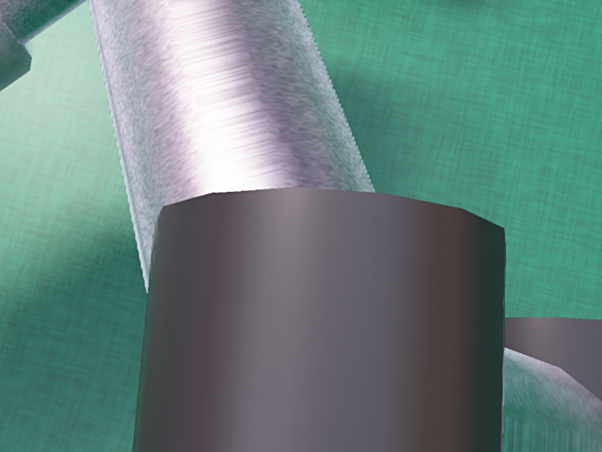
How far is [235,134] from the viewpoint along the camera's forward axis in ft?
0.730

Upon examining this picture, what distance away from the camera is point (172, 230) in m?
0.198

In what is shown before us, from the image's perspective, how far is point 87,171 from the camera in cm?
48.2

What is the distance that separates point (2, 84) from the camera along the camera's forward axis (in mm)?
334

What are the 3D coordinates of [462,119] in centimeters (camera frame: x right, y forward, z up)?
(7.5, 48.9, 5.0)

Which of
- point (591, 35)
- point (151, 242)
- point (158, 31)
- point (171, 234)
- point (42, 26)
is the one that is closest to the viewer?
point (171, 234)

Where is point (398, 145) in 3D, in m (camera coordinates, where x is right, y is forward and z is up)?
(0.045, 0.486, 0.037)

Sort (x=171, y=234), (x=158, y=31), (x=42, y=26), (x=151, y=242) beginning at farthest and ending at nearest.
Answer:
(x=42, y=26), (x=158, y=31), (x=151, y=242), (x=171, y=234)

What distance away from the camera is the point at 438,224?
0.615ft

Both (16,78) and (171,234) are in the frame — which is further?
(16,78)

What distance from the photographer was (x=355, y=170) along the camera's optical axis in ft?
0.750

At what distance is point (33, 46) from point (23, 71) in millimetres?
168

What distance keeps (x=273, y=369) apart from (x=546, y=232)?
32.3 centimetres

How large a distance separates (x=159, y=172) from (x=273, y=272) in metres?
0.056

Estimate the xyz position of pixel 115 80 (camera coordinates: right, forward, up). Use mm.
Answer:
(-45, 256, 35)

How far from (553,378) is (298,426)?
118mm

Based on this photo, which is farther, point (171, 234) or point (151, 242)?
point (151, 242)

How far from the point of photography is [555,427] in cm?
24.7

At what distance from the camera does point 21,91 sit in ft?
1.611

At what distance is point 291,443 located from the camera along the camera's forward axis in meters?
0.173

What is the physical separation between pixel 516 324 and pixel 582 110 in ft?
0.703

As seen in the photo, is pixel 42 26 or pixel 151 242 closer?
pixel 151 242

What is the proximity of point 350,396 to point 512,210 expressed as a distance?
319mm
